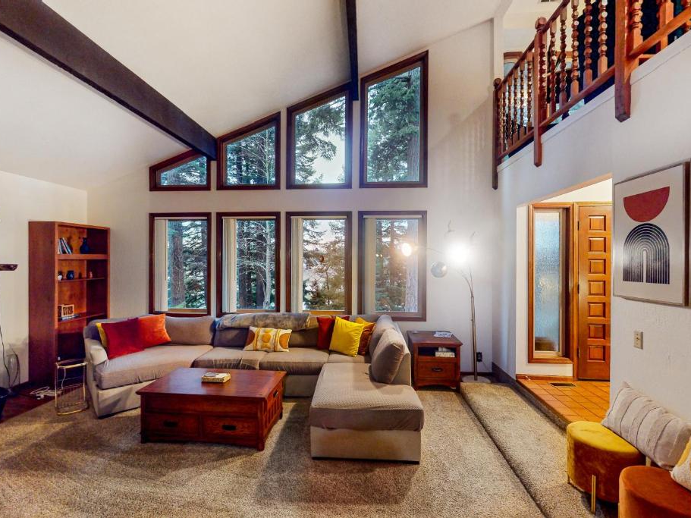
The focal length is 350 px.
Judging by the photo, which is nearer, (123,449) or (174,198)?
(123,449)

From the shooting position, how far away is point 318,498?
2187 millimetres

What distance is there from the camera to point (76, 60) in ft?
7.81

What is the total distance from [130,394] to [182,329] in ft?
3.34

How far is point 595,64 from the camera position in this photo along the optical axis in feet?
9.35

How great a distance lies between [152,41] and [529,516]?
14.0 feet

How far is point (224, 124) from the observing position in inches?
179

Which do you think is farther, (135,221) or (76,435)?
(135,221)

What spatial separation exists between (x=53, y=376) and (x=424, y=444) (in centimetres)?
423

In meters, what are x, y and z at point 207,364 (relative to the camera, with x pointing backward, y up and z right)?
(-3.70, -1.14, -1.49)

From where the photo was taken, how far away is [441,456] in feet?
8.78

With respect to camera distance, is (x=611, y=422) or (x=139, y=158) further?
(x=139, y=158)

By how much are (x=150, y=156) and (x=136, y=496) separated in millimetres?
3955

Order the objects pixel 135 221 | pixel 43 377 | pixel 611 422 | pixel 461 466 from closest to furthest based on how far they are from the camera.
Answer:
pixel 611 422, pixel 461 466, pixel 43 377, pixel 135 221

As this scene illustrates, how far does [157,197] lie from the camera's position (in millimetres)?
4844

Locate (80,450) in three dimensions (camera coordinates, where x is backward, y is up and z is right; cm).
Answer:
(-268, -150, -208)

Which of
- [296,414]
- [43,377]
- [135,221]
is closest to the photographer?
[296,414]

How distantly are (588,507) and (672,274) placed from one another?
142 centimetres

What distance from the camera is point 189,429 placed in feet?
9.24

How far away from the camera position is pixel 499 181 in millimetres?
4408

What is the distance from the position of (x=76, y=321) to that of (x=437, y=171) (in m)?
5.07

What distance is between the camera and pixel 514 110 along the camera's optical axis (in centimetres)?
388

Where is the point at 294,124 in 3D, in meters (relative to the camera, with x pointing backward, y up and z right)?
(-4.85, 1.90, -0.72)
